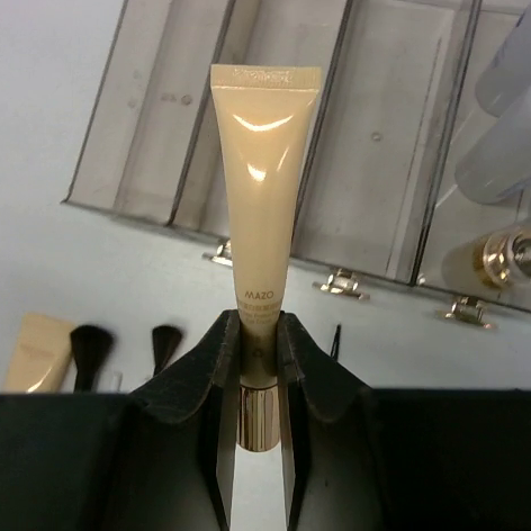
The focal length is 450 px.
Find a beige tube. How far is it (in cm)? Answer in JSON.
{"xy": [43, 353], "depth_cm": 34.9}
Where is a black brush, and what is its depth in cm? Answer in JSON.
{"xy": [93, 342], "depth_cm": 34.4}
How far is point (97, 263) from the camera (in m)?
0.363
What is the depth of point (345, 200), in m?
0.337
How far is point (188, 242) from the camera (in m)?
0.352
